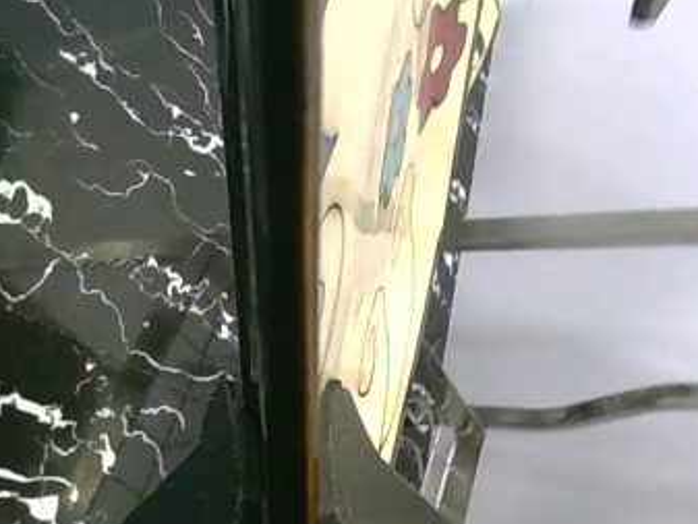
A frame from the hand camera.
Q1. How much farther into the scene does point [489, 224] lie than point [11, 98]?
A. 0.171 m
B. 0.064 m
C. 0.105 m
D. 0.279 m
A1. C.

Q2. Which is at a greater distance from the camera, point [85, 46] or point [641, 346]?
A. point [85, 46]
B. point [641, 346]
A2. B.

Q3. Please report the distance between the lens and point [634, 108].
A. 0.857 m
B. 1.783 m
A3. A.

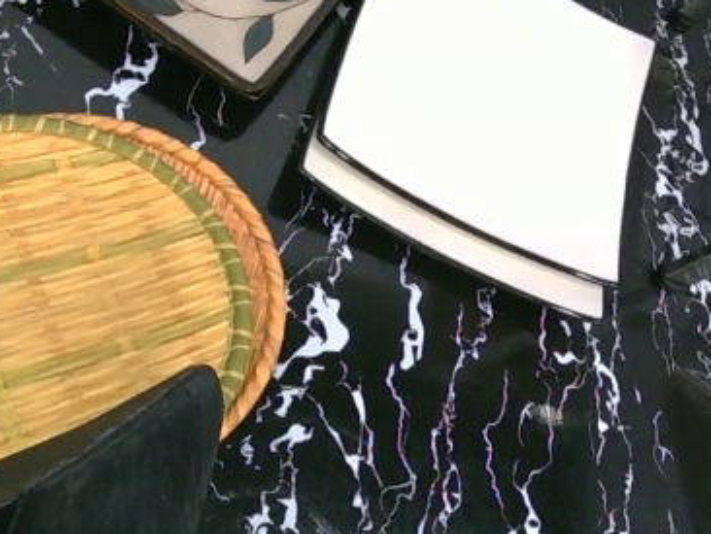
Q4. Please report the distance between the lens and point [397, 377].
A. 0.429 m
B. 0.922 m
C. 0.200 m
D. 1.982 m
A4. A.

